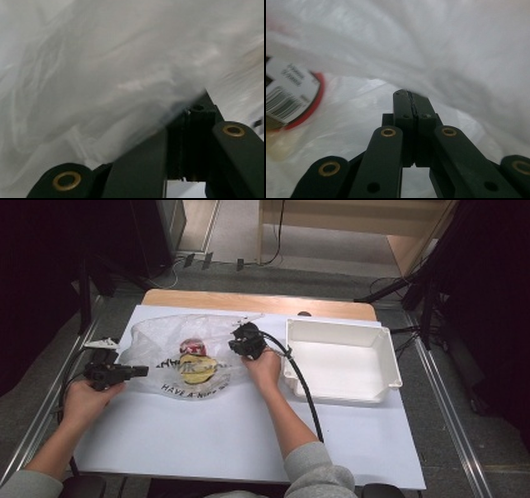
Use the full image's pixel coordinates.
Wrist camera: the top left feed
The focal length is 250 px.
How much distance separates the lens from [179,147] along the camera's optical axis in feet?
0.264

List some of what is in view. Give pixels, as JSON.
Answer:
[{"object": "bag film", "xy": [135, 47]}]

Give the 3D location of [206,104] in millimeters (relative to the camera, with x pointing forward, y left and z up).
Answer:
(81, -24, -2)

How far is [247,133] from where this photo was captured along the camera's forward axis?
2.72 inches

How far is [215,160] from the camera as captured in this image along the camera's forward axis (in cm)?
7.1

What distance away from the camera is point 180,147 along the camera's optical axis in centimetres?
8.1

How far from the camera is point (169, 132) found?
0.258 ft

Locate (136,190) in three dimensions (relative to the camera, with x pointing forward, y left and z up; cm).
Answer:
(5.3, -0.1, -1.9)

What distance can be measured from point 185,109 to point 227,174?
0.027 meters

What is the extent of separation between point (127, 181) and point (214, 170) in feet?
0.101

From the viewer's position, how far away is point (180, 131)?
79 millimetres

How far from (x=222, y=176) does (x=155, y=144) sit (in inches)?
0.85

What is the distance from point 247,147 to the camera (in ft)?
0.208

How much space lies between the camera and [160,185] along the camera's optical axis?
0.178 ft
